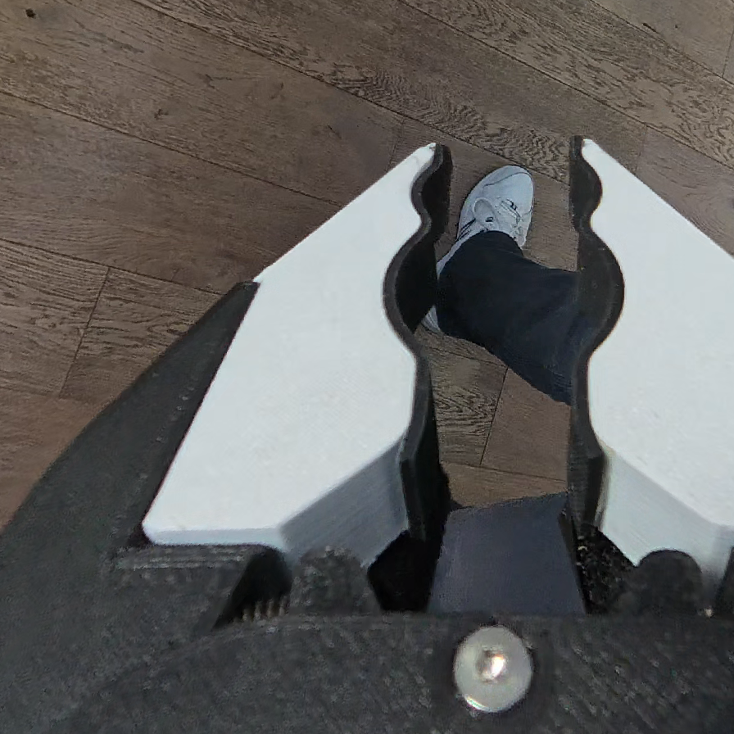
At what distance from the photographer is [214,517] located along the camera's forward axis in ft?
0.246

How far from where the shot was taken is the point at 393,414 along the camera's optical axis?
79mm

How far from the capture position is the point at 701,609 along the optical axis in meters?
0.062

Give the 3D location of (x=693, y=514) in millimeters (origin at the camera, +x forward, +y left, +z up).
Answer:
(64, -32, -14)

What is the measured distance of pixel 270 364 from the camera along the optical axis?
0.289ft

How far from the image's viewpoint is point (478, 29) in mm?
969

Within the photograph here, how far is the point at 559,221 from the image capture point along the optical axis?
3.549 feet

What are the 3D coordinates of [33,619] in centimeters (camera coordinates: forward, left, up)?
(7.1, 2.7, -2.0)

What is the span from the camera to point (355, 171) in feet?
3.184

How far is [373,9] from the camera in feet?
3.021

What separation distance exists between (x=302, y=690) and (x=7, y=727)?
2.3cm

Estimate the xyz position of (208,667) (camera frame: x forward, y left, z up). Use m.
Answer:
(0.061, 0.011, -0.021)

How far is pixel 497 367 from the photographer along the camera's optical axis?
1107 mm
